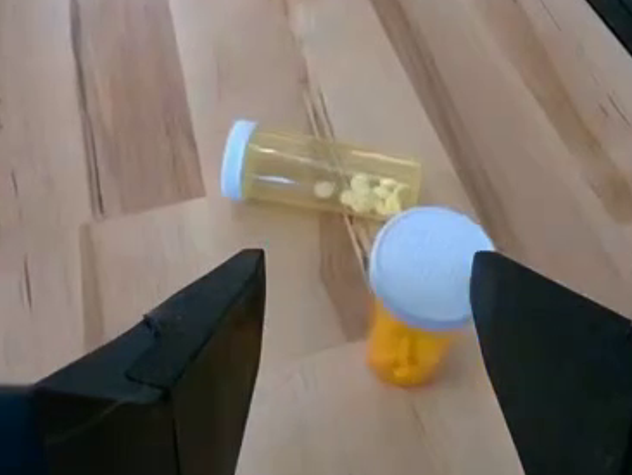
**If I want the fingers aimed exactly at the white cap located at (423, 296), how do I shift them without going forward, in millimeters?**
9 millimetres right / 5 millimetres down

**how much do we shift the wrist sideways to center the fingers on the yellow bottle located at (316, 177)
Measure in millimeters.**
14 millimetres left

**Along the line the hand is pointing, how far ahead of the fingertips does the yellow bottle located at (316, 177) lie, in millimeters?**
88 millimetres

